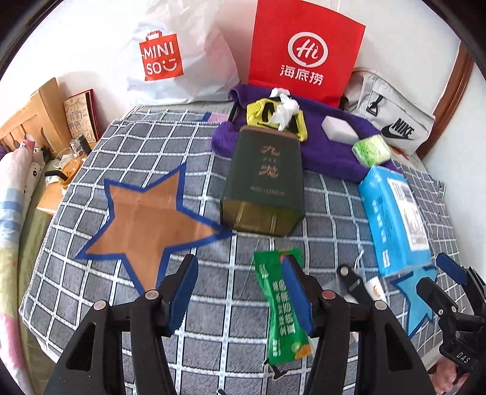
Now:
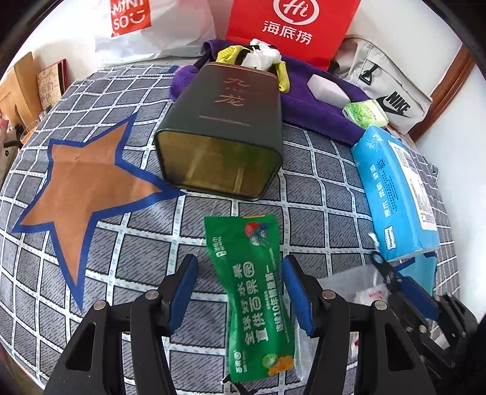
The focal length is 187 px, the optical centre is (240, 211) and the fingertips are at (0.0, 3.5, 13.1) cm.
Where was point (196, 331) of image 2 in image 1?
[248, 327]
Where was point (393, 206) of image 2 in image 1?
[388, 234]
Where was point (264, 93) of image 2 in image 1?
[291, 159]
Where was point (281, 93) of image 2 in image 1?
[301, 144]
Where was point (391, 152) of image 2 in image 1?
[388, 189]
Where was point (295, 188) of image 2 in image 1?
[313, 226]
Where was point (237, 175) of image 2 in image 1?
[272, 221]
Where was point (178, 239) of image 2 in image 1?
[234, 266]
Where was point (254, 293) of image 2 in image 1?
[286, 300]
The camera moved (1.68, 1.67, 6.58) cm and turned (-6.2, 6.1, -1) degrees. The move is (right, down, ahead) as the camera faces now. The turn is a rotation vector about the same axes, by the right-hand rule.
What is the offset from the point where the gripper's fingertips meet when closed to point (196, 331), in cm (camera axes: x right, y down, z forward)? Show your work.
In image 1: (248, 327)
Lens distortion: too large to triangulate
Depth: about 10.2 cm
Right of the camera: about -2.8 cm
Down from the camera: about 7.8 cm
From the fingertips = (right, down, depth) - fingertips = (-2.8, 7.8, 10.2) - (0.0, 3.5, 13.1) = (-2.8, 4.3, -2.9) cm
Between the fingers? no
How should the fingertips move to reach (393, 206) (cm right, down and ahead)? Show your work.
In image 1: (388, 234)
Lens distortion: too large to triangulate
Depth: about 14.4 cm
Right of the camera: about 15.7 cm
Down from the camera: about -0.5 cm
From the fingertips = (right, down, depth) - fingertips = (15.7, -0.5, 14.4) - (0.0, 3.5, 13.1) = (15.7, -4.0, 1.3) cm
Between the fingers? no
